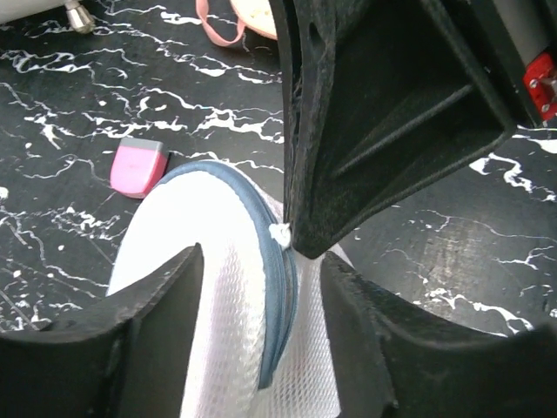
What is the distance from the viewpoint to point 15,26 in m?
0.44

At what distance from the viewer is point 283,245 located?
140 mm

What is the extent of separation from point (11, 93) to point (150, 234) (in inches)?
13.48

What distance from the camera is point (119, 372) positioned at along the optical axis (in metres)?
0.07

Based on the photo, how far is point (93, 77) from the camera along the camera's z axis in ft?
1.31

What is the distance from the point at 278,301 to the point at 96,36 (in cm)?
41.7

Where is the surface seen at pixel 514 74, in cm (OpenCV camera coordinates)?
(5.9, -3.4, 9.6)

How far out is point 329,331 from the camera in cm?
12.1

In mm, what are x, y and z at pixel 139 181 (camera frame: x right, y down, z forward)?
(-124, -24, 331)

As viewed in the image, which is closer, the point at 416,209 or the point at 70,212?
the point at 416,209

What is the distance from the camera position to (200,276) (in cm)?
13.9

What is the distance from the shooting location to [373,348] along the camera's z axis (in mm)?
73

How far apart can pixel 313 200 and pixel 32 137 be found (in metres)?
0.38

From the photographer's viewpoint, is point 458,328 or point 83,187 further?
point 83,187

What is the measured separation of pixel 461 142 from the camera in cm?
11.8

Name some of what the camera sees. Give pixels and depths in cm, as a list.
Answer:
- laundry bag (199,226): 17.4 cm
- small pink block (137,166): 33.5 cm

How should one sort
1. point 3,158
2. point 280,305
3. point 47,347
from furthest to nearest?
point 3,158 > point 280,305 > point 47,347

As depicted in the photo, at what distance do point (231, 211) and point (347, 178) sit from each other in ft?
0.19
